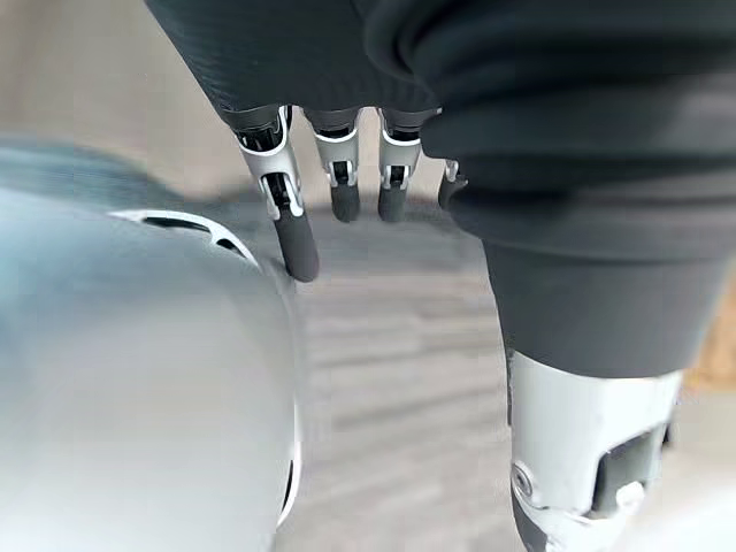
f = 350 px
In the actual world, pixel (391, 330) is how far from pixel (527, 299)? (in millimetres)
It comes to 627 millimetres.
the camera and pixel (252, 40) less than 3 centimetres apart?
nope
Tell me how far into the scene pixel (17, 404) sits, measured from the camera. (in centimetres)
10.7 centimetres.
